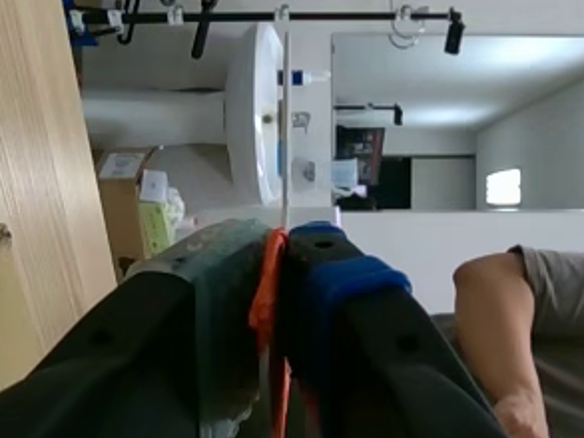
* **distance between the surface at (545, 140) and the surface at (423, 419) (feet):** 10
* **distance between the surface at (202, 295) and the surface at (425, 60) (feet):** 9
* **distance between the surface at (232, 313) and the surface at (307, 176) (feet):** 8
